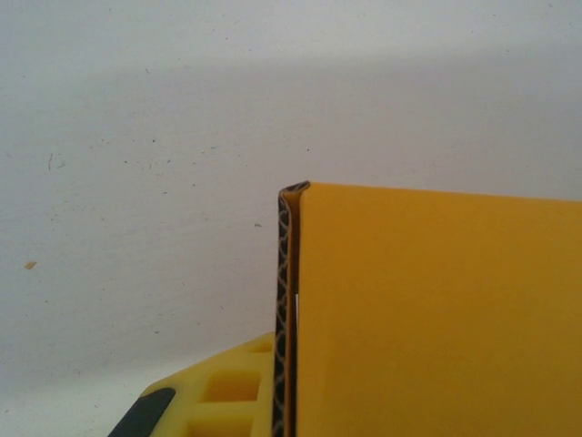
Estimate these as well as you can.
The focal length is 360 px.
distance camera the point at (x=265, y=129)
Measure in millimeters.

about 145 mm

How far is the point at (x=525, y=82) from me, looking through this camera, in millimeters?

about 176 mm

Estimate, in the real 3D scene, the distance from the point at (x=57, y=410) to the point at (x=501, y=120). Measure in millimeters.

about 216 mm

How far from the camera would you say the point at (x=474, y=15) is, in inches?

about 6.9 in

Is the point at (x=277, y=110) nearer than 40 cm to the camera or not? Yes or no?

yes

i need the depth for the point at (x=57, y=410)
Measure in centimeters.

about 11.7 cm

